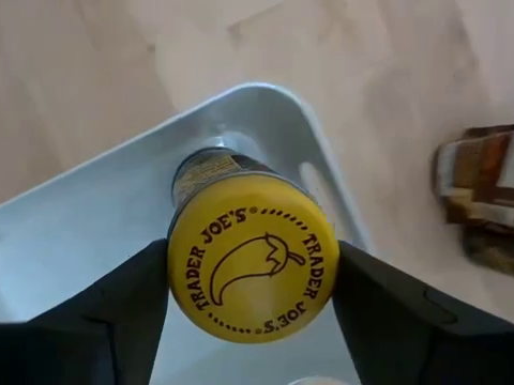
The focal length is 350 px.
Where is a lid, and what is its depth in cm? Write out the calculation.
Location: (254, 247)
Opposite edges: (168, 258), (337, 258)
Size in pixels = 337 − 168 = 169 px
Actual size ≈ 4.5 cm
Distance = focal length × actual size ÷ size in pixels = 350 × 4.5 ÷ 169 = 9.3 cm
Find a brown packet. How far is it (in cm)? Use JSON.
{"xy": [495, 172], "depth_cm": 18.2}
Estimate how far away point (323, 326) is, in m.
0.227
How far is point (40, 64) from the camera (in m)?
0.197
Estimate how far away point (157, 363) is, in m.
0.217
